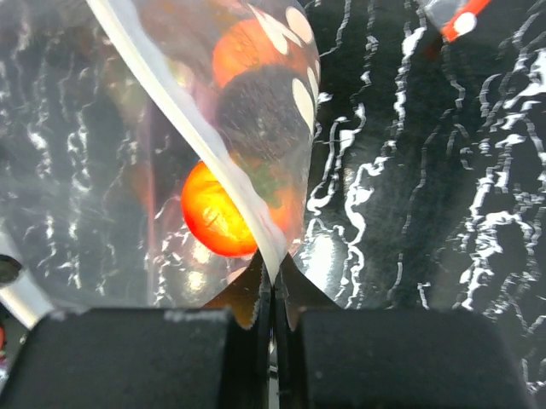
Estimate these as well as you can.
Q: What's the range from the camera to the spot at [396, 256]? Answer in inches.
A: Around 14.1 in.
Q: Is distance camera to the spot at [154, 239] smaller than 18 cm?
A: No.
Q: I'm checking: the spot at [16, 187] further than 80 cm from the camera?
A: No.
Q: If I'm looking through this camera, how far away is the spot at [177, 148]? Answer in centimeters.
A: Around 37.6 cm.
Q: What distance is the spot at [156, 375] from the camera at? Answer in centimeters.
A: Around 3.1 cm.
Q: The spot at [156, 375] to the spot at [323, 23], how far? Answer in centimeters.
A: Around 36.6 cm.
